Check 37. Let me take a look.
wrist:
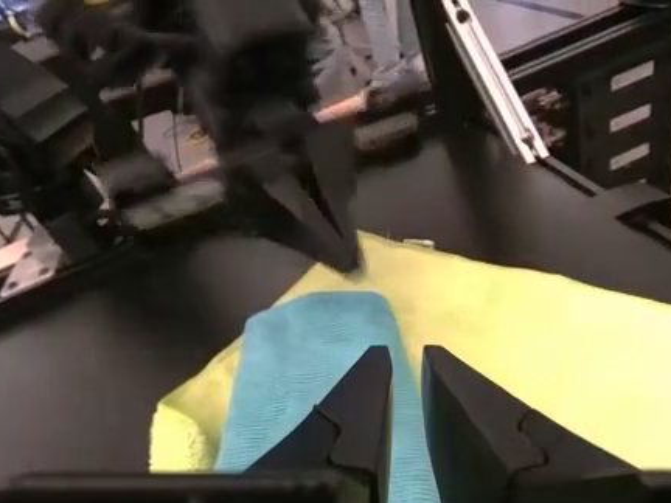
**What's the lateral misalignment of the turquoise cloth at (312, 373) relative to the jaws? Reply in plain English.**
Approximately 3.3 centimetres left.

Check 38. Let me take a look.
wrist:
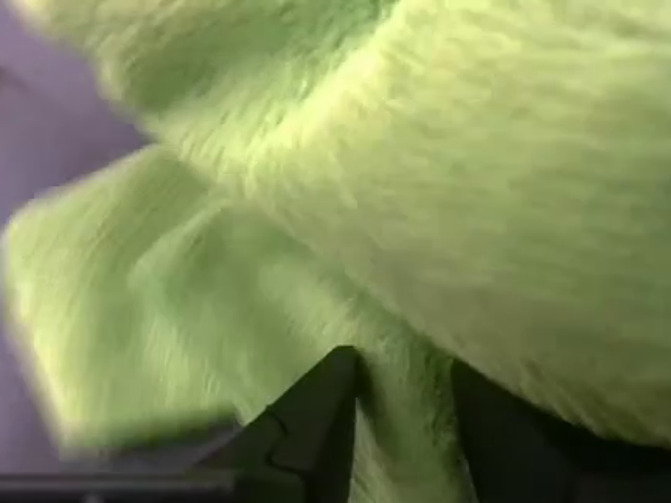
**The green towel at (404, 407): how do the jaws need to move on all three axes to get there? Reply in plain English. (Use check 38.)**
Should be 0.1 centimetres left, 0.3 centimetres down and 0.9 centimetres back.

